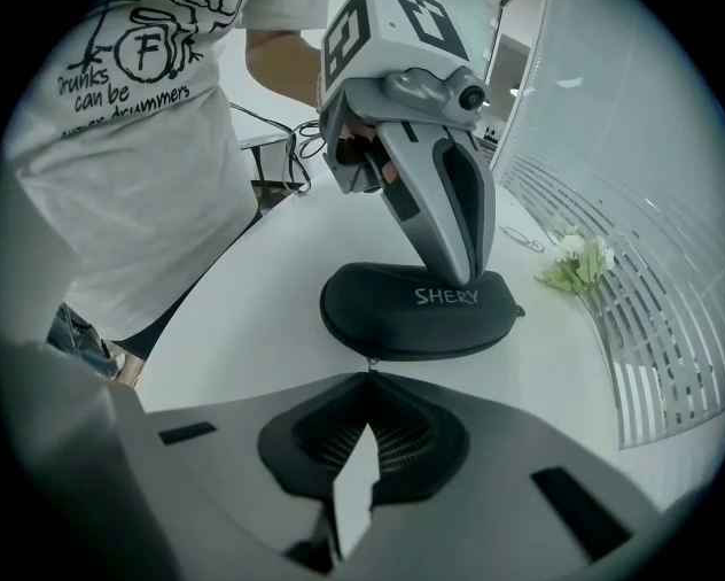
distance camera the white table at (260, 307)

Maybe 15.1 cm.

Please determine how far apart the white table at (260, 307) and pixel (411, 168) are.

Best guess: 16.1 cm.

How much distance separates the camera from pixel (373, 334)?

About 9.7 cm.

